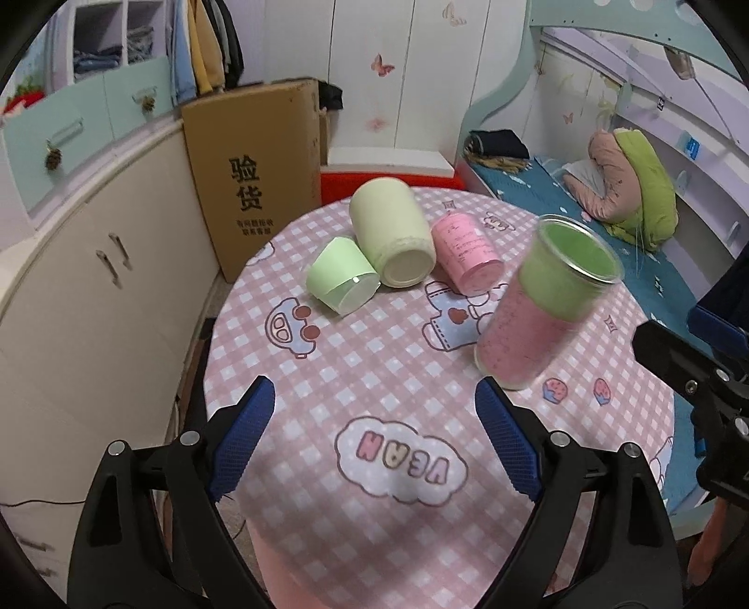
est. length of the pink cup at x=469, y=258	91 millimeters
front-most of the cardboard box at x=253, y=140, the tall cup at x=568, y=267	The tall cup
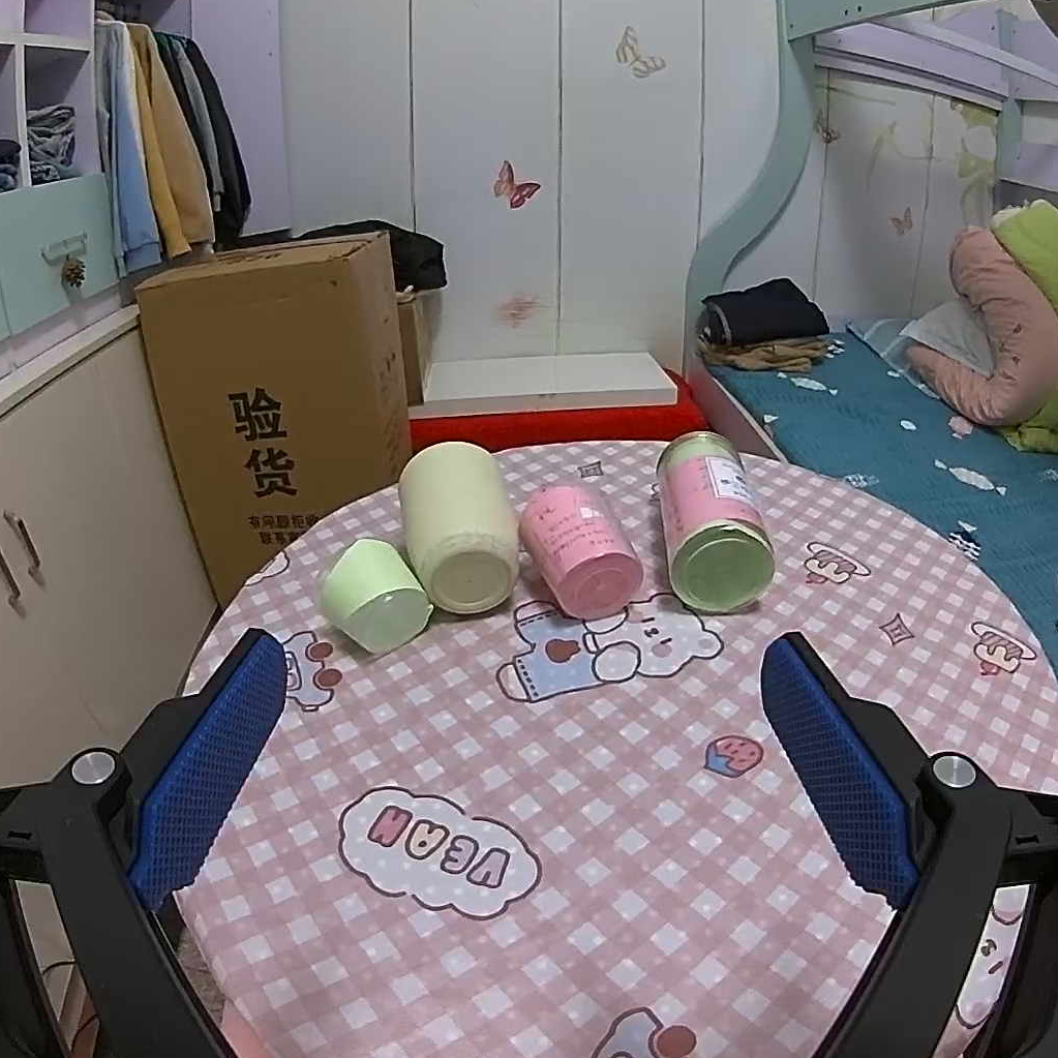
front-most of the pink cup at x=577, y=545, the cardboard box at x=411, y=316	The pink cup
